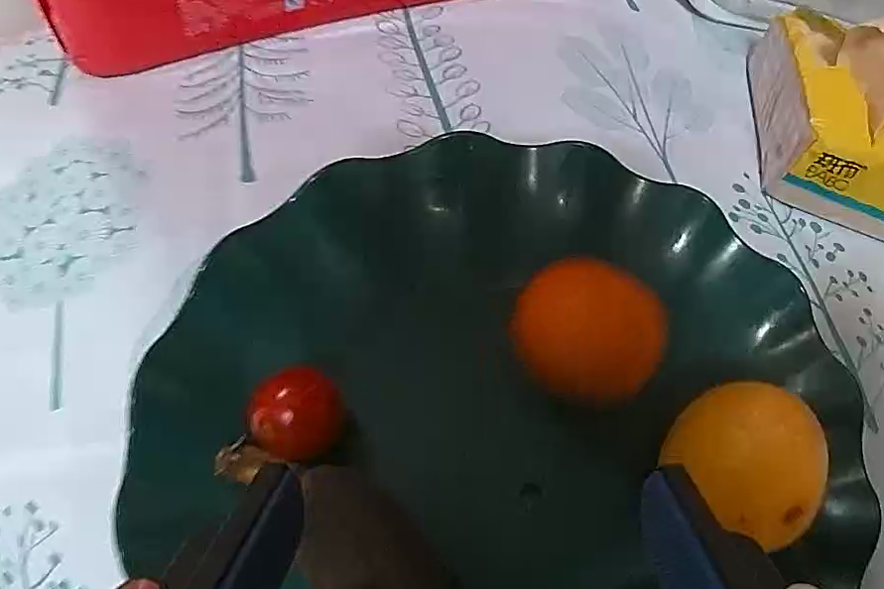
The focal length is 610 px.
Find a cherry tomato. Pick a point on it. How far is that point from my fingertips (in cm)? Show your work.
Where the fingertips would meet: at (463, 479), depth ≈ 13.1 cm
Cherry tomato: at (295, 411), depth ≈ 16.4 cm
Forward = object depth - fingertip depth = 16.4 - 13.1 = 3.3 cm
Right of the fingertips ≈ -4.7 cm
Down from the fingertips ≈ -1.0 cm
Straight-line distance = sqrt(forward^2 + right^2 + down^2) = sqrt(3.3^2 + (-4.7)^2 + (-1.0)^2) = 5.8 cm
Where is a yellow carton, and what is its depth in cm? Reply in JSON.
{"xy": [862, 115], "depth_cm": 21.6}
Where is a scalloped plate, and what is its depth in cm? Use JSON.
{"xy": [388, 272], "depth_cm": 20.4}
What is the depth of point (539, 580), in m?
0.17
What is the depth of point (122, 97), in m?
0.24
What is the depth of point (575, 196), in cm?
21.5
